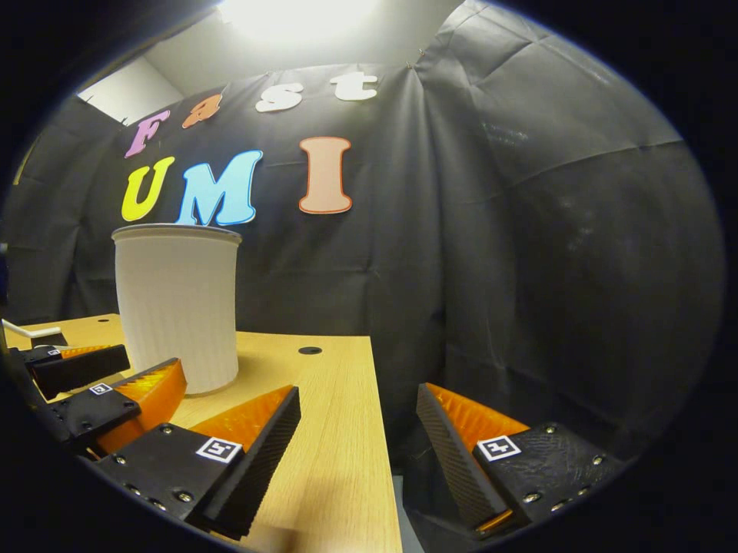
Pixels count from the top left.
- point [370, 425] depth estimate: 23.6 centimeters
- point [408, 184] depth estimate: 63.8 centimeters
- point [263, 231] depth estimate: 65.9 centimeters
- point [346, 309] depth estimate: 67.0 centimeters
